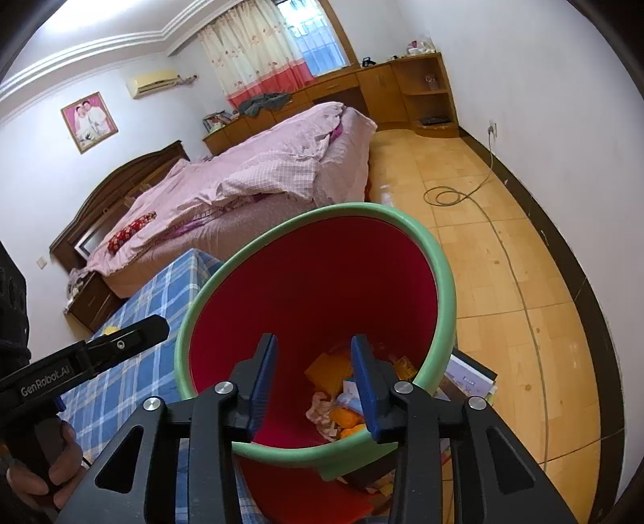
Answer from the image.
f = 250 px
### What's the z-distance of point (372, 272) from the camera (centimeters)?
28.1 cm

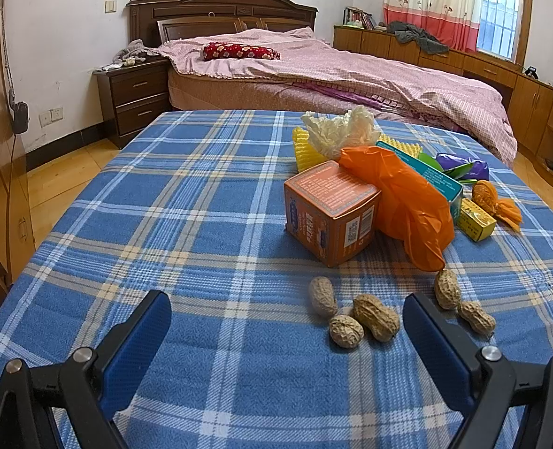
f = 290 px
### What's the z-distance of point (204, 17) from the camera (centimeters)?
176.3 cm

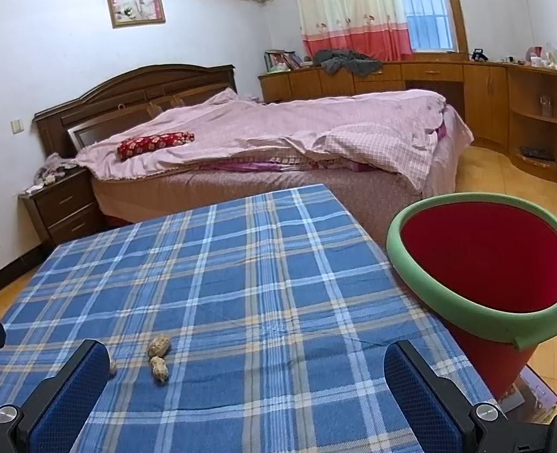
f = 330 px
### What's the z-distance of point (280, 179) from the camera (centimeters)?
108.6 cm

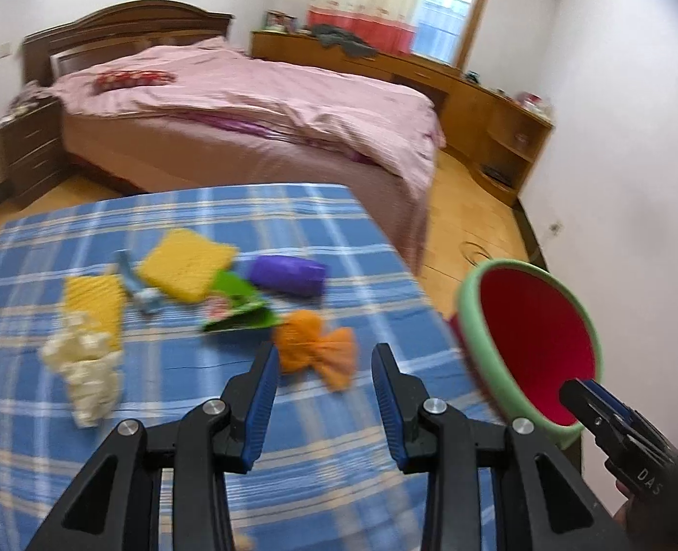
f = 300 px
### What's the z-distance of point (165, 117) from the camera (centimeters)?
84.0 cm

